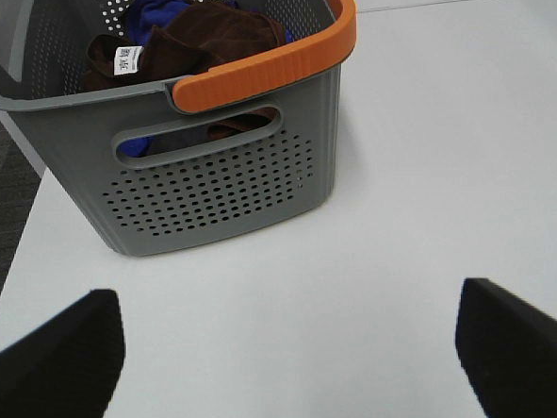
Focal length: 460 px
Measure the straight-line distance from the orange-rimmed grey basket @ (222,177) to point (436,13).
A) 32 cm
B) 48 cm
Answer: B) 48 cm
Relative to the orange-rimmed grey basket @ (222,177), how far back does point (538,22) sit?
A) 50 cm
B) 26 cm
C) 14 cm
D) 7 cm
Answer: B) 26 cm
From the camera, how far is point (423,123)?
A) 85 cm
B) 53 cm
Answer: B) 53 cm
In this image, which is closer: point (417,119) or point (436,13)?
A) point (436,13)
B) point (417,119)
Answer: B) point (417,119)
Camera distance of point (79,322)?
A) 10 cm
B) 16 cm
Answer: A) 10 cm
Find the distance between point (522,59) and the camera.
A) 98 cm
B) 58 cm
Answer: B) 58 cm
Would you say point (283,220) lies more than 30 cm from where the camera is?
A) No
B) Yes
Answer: B) Yes
